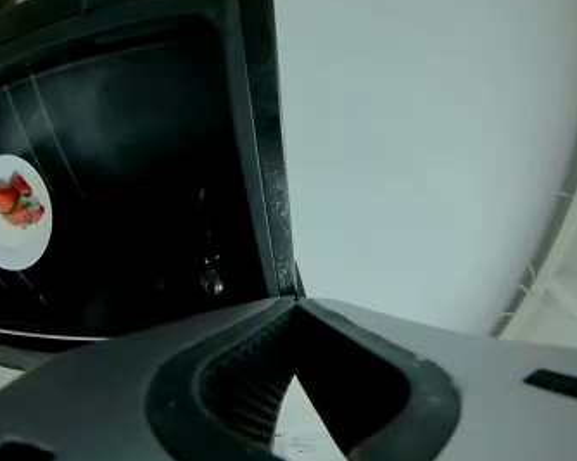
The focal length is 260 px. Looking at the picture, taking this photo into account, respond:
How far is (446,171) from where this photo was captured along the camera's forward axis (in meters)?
0.890

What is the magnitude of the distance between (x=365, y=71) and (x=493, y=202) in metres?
0.902

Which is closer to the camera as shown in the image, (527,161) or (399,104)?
(399,104)

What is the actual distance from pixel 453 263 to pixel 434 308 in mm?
364

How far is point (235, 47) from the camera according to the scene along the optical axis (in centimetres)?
12.4

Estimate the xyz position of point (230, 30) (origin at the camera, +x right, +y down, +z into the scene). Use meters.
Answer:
(-0.033, -0.110, 0.116)

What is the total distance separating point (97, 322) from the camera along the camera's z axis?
327mm

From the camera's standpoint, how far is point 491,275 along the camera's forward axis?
1.384 meters

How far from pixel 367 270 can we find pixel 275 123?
42.17 inches

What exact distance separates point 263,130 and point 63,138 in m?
0.453

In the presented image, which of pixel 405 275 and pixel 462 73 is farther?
pixel 405 275

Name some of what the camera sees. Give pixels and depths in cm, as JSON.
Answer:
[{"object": "open black fridge", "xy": [107, 163], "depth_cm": 42.9}]

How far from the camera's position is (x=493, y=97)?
0.721m

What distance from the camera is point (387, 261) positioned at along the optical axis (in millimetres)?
1129

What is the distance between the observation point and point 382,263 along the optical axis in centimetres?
113.2

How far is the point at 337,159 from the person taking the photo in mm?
808

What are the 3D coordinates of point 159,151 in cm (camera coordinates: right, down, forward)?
(-24.2, -14.1, 44.2)
